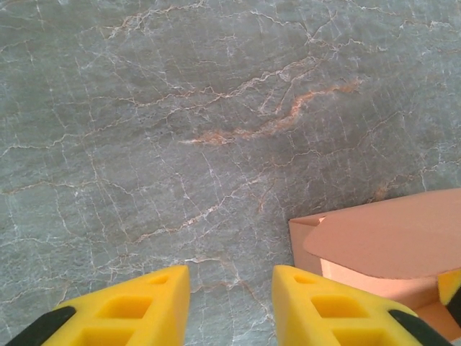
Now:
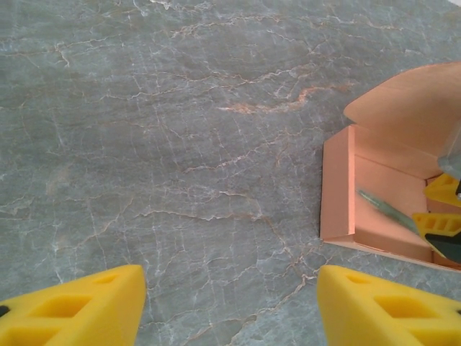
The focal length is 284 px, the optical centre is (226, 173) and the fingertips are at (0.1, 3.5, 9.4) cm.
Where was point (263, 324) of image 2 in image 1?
out of view
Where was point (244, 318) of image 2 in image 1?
out of view
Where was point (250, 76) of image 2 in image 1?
[226, 87]
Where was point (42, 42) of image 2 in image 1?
out of view
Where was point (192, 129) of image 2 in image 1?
[145, 179]
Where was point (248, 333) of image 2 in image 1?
out of view
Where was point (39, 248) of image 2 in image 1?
out of view
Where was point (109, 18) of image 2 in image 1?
[5, 13]
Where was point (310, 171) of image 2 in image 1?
[301, 211]
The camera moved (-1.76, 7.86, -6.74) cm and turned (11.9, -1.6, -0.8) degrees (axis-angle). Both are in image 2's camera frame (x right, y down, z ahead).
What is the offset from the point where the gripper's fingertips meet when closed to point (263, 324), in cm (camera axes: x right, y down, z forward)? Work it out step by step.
Same point in image 1: out of view, so can't triangulate
Depth: about 22.0 cm
Right of the camera = (x - centre x) * depth / focal length = (263 - 226) * 22.0 / 284 = 2.9 cm
Down from the camera = (y - centre y) * depth / focal length = (324 - 173) * 22.0 / 284 = 11.7 cm
Offset = (right, down, depth) - fingertips = (2.9, 11.7, 22.0) - (0.1, 3.5, 9.4) = (2.8, 8.2, 12.6) cm
Would closing now pinch that exact spot? no
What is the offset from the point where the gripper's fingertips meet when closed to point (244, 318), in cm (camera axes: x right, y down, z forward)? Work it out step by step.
Same point in image 1: out of view, so can't triangulate
Depth: about 21.6 cm
Right of the camera = (x - centre x) * depth / focal length = (244 - 226) * 21.6 / 284 = 1.4 cm
Down from the camera = (y - centre y) * depth / focal length = (318 - 173) * 21.6 / 284 = 11.0 cm
Offset = (right, down, depth) - fingertips = (1.4, 11.0, 21.6) - (0.1, 3.5, 9.4) = (1.3, 7.5, 12.2) cm
Would closing now pinch that exact spot? no
